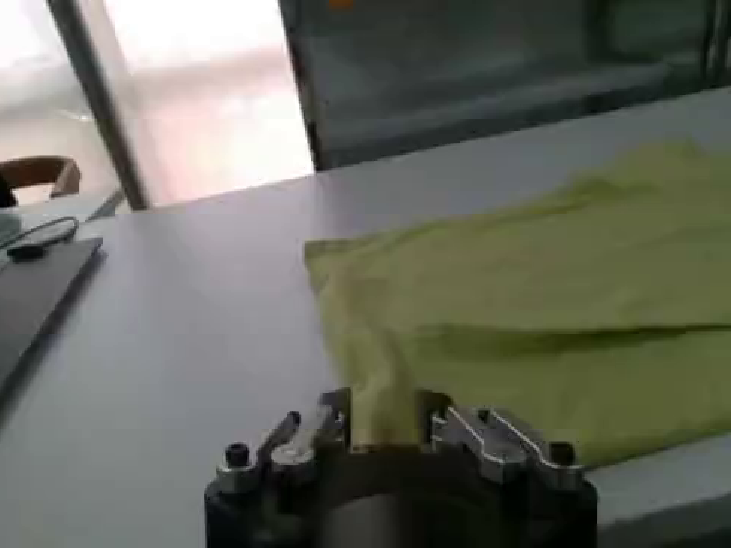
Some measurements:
- Tell me the distance from the viewpoint to the T-shirt at pixel x=591, y=285.
A. 162 cm
B. 16 cm
C. 34 cm
D. 74 cm
- C
- How far apart are point x=23, y=334 and the T-shirt at pixel x=591, y=285 in real space, point to point?
A. 9 cm
B. 20 cm
C. 4 cm
D. 45 cm
- D
- nearer the camera? point x=594, y=207 or point x=596, y=66
A. point x=594, y=207
B. point x=596, y=66
- A
- Find the real distance, not the image one, between point x=557, y=37 and point x=594, y=207.
A. 1361 cm
B. 292 cm
C. 630 cm
D. 135 cm
- D
- Work out how far point x=3, y=468 is from the camera's viewpoint.
A. 107 cm
B. 210 cm
C. 28 cm
D. 55 cm
- C
- Estimate the distance that separates point x=441, y=308 and point x=3, y=468.
A. 29 cm
B. 46 cm
- A
- how far away is point x=23, y=334 from the camera in this shot
A. 129 cm
B. 40 cm
C. 72 cm
D. 22 cm
- B
- depth of point x=557, y=37
A. 298 cm
B. 570 cm
C. 155 cm
- C
